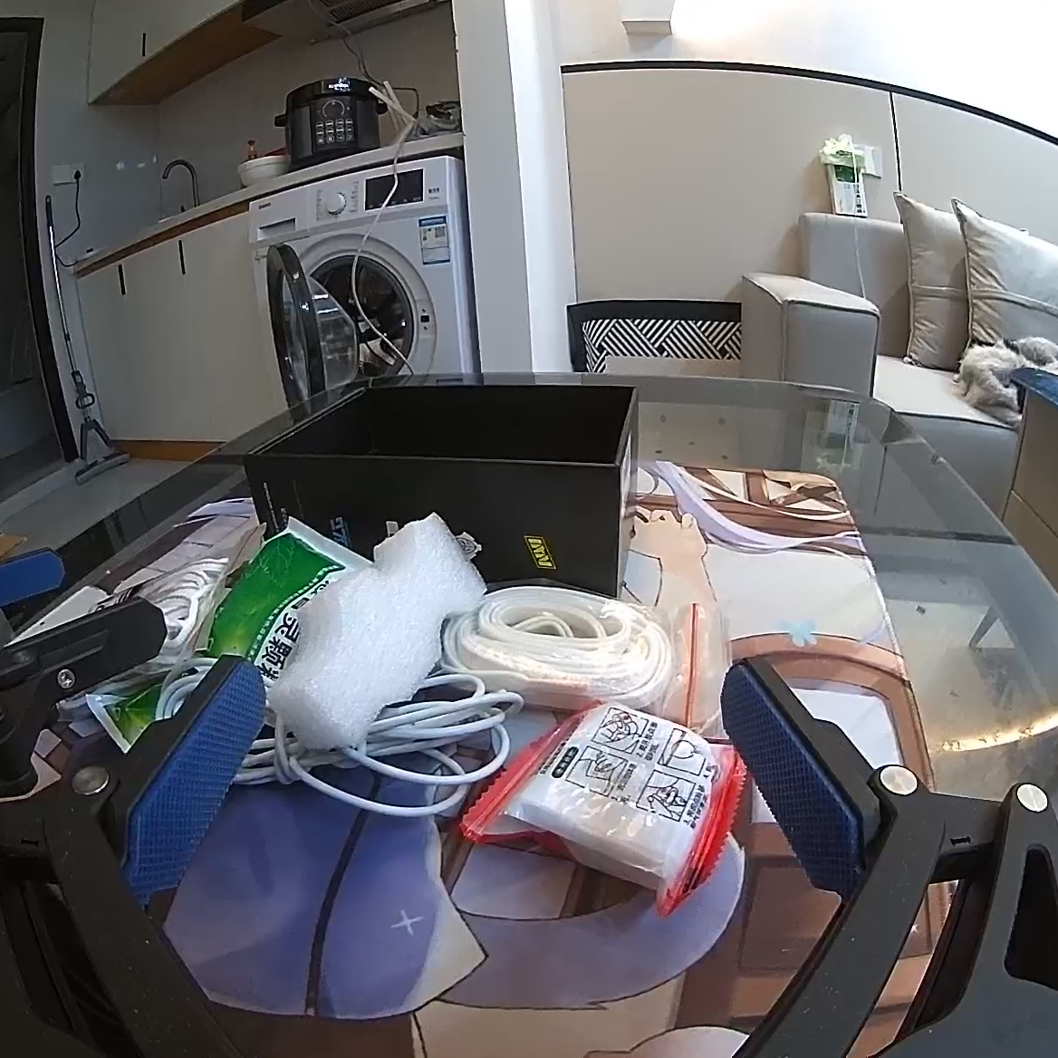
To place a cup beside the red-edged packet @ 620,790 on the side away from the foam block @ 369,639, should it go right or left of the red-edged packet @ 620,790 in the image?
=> right
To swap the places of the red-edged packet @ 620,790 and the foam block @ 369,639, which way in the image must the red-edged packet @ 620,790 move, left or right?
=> left
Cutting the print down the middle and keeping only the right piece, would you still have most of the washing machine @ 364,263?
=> no
